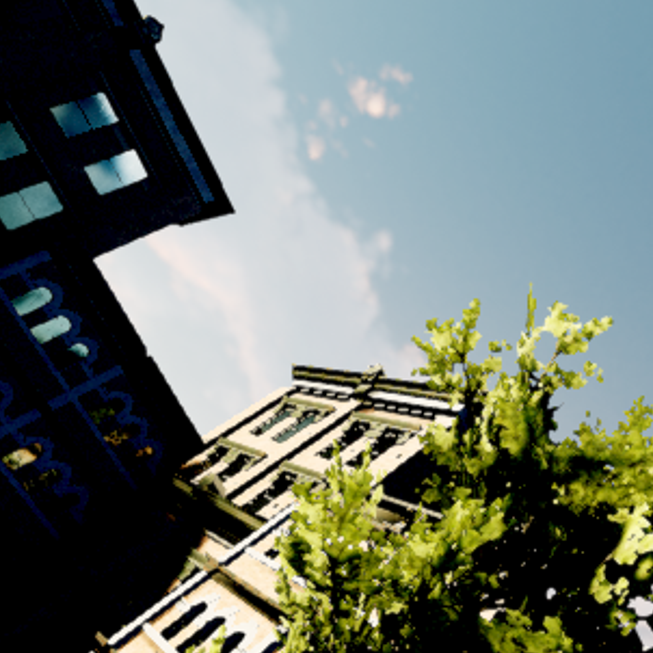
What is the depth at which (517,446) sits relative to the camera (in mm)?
7847

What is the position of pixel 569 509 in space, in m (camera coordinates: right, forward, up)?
(2.91, 7.71, -2.20)

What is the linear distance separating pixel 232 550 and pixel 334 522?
11185 millimetres

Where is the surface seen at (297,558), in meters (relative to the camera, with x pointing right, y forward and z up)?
(-0.28, 6.78, -2.34)

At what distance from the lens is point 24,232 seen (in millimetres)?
24679

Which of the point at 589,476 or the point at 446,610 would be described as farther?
the point at 589,476

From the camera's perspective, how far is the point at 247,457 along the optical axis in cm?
2441

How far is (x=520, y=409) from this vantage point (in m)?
8.44

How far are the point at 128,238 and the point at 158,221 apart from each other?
1.21 metres

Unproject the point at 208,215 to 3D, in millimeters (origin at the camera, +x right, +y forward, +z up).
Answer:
(-4122, 28976, 3869)

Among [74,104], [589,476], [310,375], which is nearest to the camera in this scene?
[589,476]

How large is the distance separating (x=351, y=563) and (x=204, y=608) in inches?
425

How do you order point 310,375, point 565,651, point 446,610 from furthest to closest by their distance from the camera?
1. point 310,375
2. point 446,610
3. point 565,651

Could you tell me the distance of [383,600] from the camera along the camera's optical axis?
708 centimetres

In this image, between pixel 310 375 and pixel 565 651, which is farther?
pixel 310 375

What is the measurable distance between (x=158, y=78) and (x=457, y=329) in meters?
19.8

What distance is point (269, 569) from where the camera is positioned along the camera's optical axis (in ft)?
52.3

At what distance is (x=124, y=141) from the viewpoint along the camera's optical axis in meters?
26.1

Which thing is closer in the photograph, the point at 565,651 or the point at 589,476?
the point at 565,651

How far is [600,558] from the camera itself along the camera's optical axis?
23.5 feet

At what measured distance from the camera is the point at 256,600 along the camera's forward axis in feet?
48.9

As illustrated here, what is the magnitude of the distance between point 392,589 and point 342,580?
503 millimetres

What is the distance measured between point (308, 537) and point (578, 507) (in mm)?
3364
